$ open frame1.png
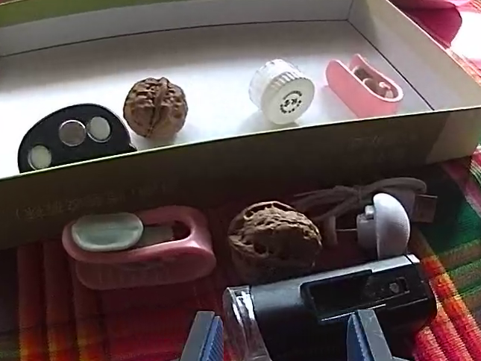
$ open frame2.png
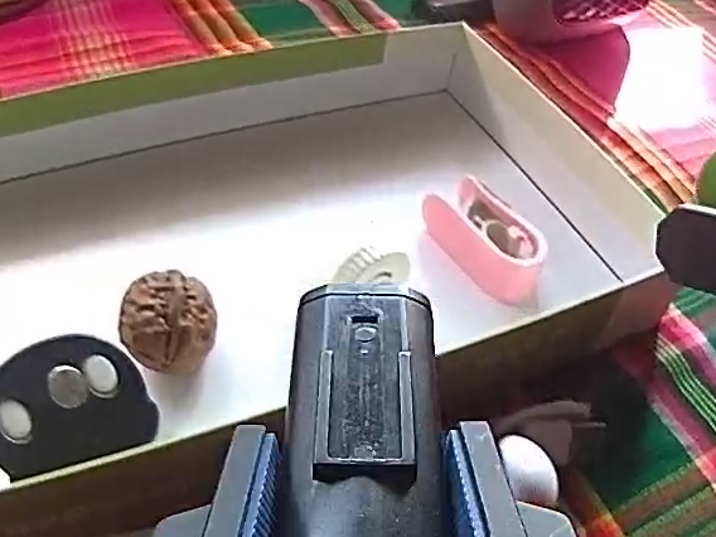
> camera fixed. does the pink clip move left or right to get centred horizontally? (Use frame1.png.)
left
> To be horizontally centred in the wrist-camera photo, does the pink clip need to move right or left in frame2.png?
left
